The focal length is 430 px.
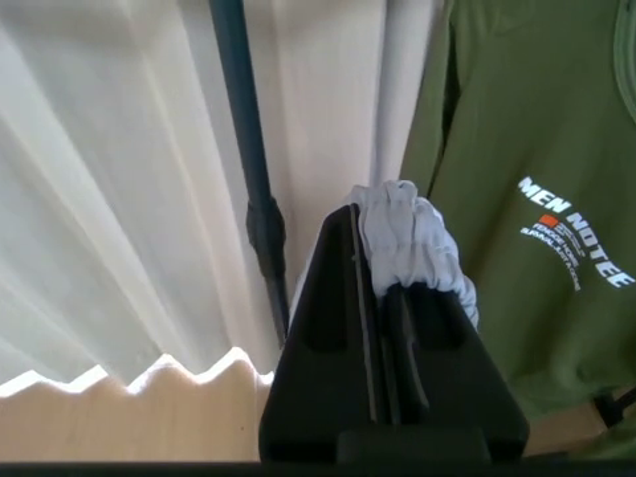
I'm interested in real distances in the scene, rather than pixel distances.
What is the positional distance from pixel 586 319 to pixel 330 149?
0.351 meters

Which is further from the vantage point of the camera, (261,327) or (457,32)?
(261,327)

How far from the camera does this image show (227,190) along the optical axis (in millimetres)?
594

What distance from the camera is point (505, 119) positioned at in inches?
15.29

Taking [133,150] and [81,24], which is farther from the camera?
[133,150]

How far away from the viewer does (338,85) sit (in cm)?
48.2

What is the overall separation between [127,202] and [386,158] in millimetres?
366

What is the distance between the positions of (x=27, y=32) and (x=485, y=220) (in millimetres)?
507

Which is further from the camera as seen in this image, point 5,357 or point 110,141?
point 5,357

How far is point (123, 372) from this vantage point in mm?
1094

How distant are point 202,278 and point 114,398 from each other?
52.3 centimetres

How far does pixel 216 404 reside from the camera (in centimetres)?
108.3

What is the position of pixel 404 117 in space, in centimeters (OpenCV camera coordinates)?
(9.9, -14.0, 49.5)

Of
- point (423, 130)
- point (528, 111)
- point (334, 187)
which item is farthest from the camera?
point (334, 187)

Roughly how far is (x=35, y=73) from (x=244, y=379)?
2.814 feet

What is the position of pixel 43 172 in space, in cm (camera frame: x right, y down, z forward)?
(-35.1, -8.4, 56.0)

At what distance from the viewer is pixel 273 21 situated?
438 mm

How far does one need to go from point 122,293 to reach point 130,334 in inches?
7.38

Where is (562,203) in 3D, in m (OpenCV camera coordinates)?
(0.227, -0.033, 0.393)

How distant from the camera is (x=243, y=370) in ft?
3.708

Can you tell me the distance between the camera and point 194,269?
79.2cm

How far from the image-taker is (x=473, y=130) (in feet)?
1.380

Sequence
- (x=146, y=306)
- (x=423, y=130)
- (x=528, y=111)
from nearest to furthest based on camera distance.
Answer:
(x=528, y=111)
(x=423, y=130)
(x=146, y=306)
